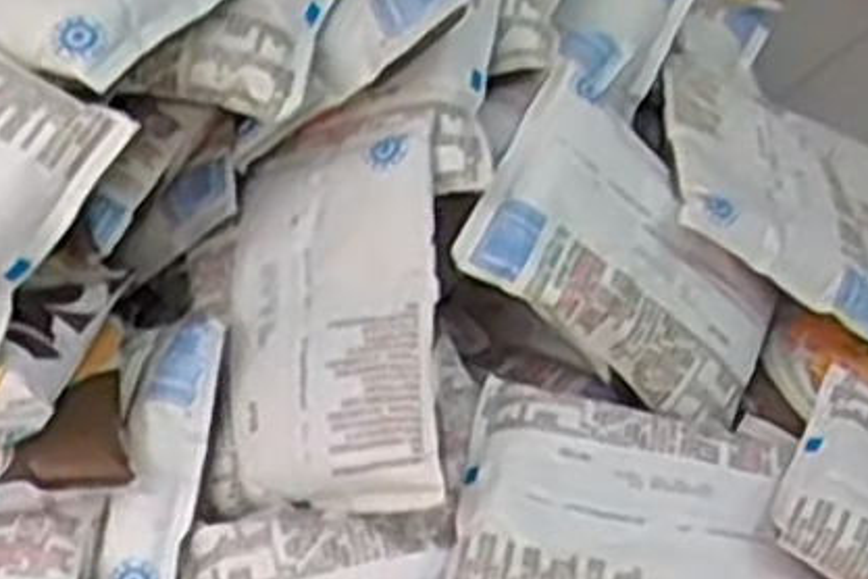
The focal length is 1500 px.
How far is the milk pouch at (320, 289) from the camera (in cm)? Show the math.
Edges: (326, 137), (336, 512)
Real size ≈ 12.2 cm
Size in the image = √((336 - 326)² + (512 - 137)²) = 375 px
Depth = focal length · real size / size in the image = 1500 · 12.2 / 375 = 48.8 cm
